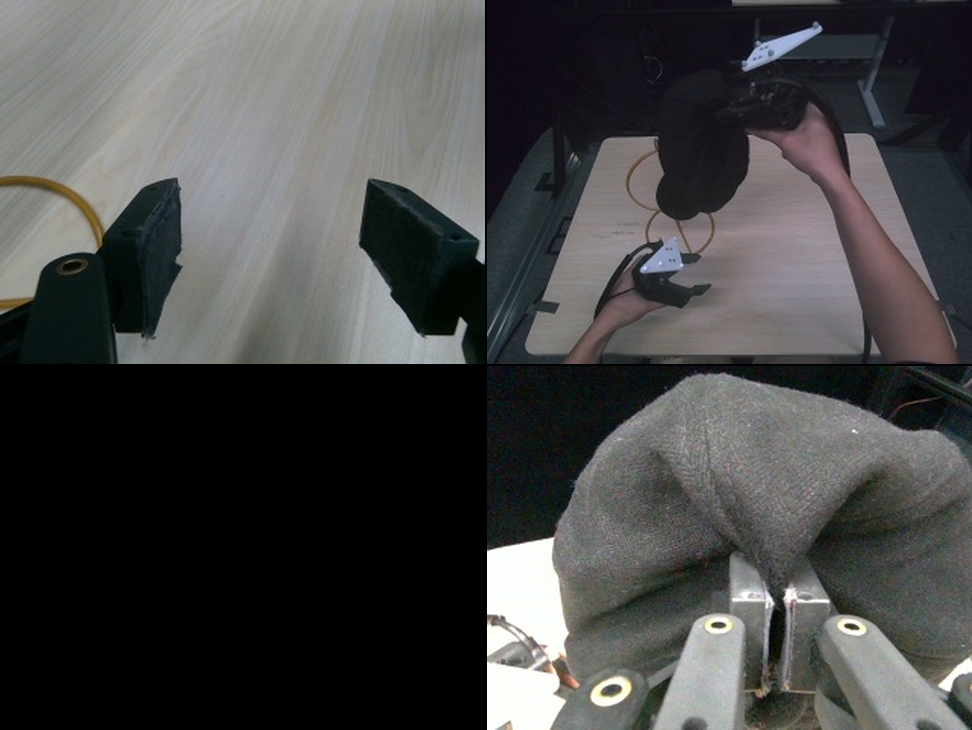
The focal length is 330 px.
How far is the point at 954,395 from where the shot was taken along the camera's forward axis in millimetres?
1183

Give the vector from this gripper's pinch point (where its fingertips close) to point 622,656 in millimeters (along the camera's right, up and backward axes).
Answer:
(-43, -27, 11)

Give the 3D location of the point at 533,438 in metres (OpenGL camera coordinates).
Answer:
(-0.578, 0.324, -0.968)

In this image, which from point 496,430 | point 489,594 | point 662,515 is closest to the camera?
point 662,515

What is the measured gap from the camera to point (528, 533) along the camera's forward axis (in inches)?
46.23

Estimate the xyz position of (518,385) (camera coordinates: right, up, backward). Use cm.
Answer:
(-55.6, 42.9, -86.5)

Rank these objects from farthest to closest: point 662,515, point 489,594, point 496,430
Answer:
point 489,594
point 496,430
point 662,515

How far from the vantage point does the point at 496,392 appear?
0.859 meters

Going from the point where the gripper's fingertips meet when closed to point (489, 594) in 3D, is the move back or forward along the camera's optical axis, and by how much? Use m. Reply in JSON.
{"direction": "forward", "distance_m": 0.930}

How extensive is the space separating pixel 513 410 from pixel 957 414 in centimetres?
151.2

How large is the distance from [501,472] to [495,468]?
20mm

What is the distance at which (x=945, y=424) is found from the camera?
1.306m

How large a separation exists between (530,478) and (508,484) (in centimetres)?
6.5

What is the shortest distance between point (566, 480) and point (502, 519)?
0.831 feet

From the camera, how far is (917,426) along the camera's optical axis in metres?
1.418

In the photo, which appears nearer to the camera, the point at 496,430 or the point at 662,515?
the point at 662,515

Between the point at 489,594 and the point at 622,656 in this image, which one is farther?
the point at 489,594

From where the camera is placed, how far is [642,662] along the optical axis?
0.100 m

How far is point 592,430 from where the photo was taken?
101.8 centimetres

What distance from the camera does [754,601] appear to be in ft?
0.249

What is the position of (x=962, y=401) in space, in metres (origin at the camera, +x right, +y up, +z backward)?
(0.834, 0.525, -1.164)

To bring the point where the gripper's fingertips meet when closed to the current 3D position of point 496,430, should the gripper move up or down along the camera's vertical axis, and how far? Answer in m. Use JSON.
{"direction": "up", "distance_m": 0.335}

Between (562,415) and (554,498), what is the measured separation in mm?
296

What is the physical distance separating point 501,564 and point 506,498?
0.232 meters

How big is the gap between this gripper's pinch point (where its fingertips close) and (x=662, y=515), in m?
0.038

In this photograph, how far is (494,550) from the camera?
1.169 metres
